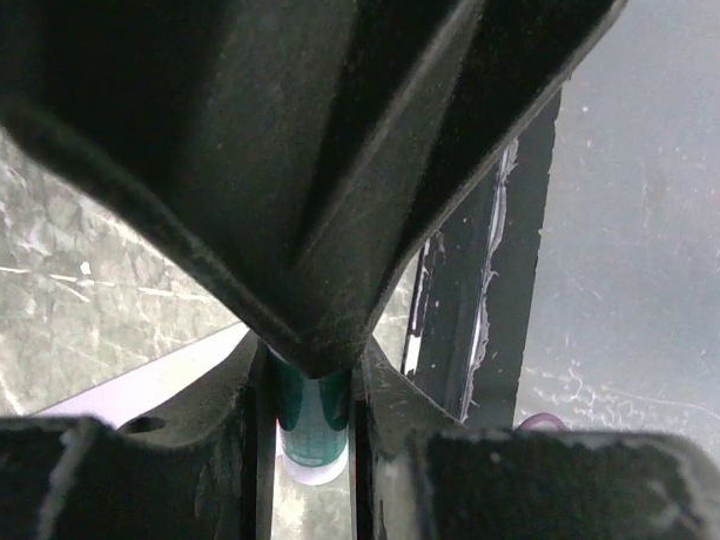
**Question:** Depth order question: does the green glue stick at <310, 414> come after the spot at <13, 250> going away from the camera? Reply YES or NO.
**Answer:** NO

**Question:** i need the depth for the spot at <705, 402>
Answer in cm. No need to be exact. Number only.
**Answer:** 57

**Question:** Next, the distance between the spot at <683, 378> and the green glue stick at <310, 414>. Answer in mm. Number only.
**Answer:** 566

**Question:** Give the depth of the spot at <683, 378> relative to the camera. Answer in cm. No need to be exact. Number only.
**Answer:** 56

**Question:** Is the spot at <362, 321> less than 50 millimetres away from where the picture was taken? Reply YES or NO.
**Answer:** NO

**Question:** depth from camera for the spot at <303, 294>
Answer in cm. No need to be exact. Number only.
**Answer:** 8

